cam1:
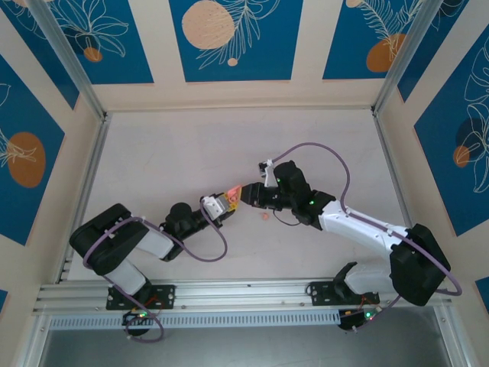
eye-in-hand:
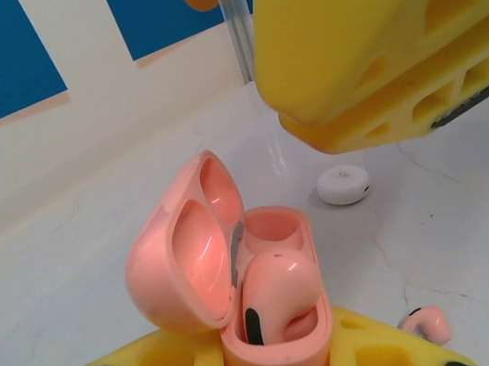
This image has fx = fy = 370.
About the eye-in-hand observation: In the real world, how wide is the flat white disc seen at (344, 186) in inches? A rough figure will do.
2 inches

